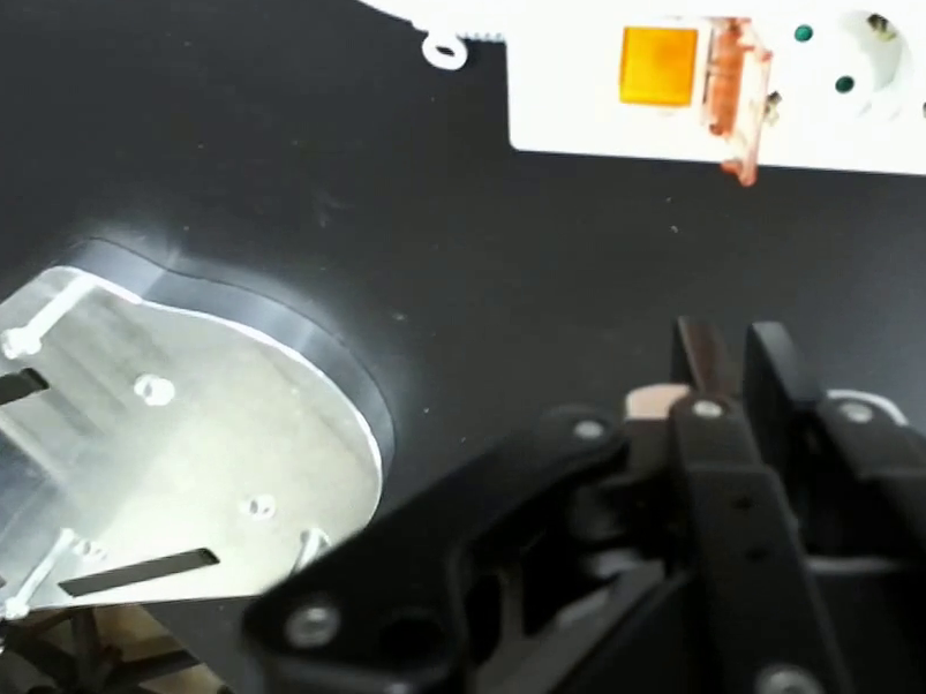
I'd like to know the width of the orange switch button at (x=660, y=67).
-> 2 cm.
How far off is the rounded metal plate at (x=185, y=439) from whoever took this picture?
A) 35 cm
B) 73 cm
-> A
